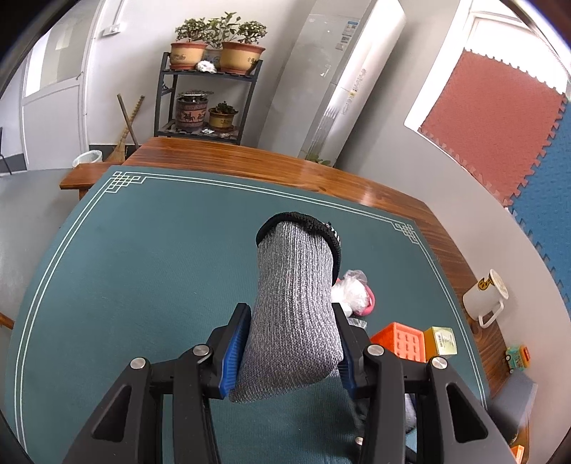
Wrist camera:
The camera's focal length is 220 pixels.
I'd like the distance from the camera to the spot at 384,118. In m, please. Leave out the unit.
1.006
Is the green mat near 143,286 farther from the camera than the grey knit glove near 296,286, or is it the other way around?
green mat
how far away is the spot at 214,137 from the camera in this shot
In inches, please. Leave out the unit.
46.3
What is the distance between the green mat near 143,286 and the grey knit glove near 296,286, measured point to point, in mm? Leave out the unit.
206
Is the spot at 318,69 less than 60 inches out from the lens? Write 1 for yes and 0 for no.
1
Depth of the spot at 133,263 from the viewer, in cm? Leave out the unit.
22.3
